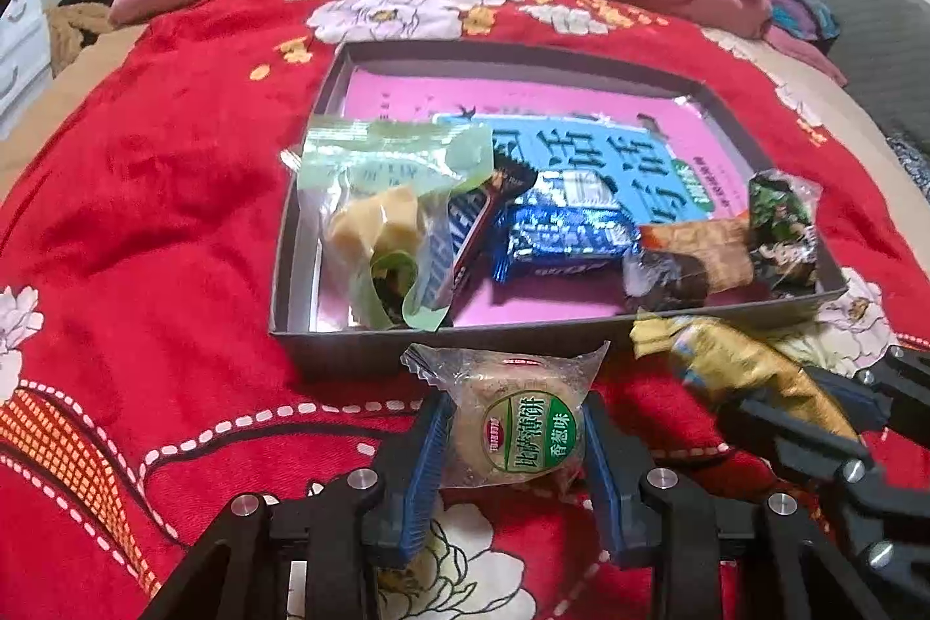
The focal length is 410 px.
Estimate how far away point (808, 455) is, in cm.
8.9
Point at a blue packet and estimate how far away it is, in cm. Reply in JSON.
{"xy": [566, 225], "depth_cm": 17.0}
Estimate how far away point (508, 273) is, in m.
0.163
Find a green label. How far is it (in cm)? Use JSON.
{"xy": [530, 429], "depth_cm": 10.1}
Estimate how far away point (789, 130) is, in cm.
34.8
